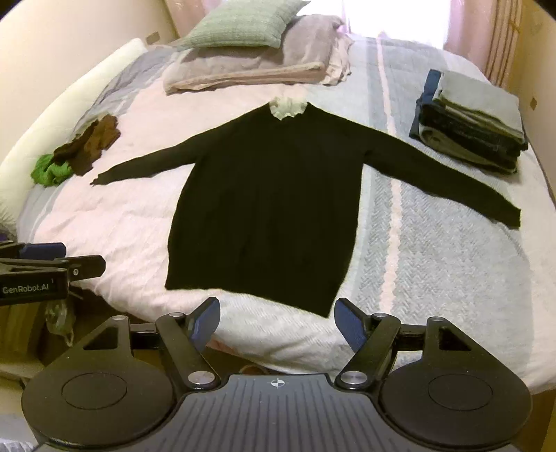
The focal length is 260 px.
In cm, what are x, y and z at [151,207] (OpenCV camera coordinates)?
(-28.1, -7.4, 55.8)

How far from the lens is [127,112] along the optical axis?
928 millimetres

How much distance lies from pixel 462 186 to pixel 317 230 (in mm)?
347

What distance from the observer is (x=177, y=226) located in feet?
1.68

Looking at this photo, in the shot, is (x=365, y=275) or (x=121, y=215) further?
(x=121, y=215)

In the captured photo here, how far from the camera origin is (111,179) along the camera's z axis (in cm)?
66.4

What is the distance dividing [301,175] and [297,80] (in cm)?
50.7

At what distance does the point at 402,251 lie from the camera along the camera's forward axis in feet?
1.31

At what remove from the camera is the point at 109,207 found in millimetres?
597

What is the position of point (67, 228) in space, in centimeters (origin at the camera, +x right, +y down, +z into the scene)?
(-61.5, -3.1, 59.5)

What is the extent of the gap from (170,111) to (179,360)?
0.96 meters

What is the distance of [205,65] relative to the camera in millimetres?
821

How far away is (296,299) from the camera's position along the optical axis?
1.293 feet

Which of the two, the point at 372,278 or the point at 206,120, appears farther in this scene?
the point at 206,120

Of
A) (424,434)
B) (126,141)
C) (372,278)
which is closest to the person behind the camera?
(424,434)

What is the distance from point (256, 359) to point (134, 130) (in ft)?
2.90

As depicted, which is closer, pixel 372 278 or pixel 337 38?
pixel 372 278

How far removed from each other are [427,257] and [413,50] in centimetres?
101.2

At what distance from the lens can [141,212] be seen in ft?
1.83

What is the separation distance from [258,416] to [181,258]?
456mm

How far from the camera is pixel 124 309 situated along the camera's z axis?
0.50 m

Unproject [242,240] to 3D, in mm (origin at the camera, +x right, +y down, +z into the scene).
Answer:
(-51, 2, 461)

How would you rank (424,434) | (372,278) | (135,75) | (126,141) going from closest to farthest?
(424,434), (372,278), (126,141), (135,75)
